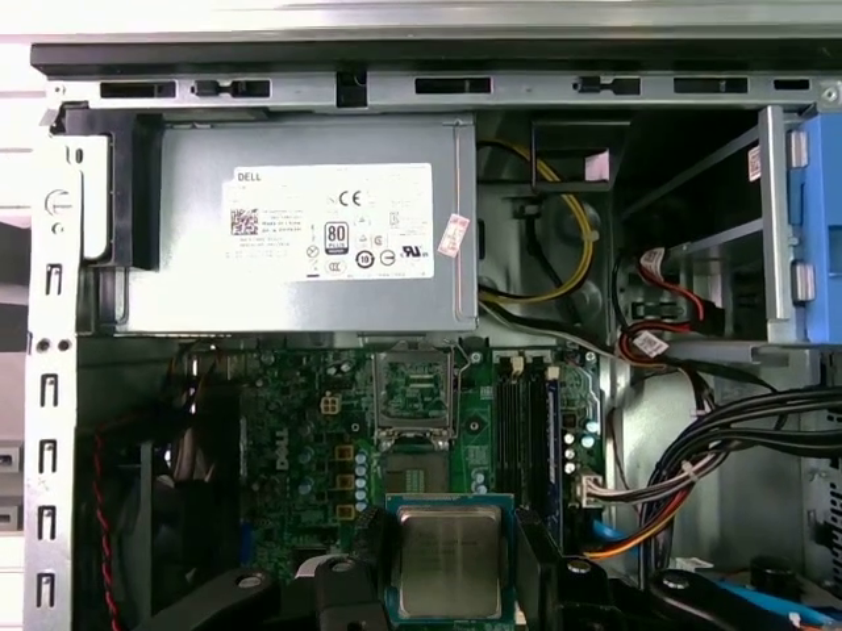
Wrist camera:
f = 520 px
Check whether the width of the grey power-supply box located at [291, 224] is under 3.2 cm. no
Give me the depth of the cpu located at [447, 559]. 14.6 cm
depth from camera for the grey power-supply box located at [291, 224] 19.1 cm
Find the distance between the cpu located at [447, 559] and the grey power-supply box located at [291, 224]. 12.5 cm
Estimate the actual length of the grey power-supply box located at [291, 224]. 11.6 cm
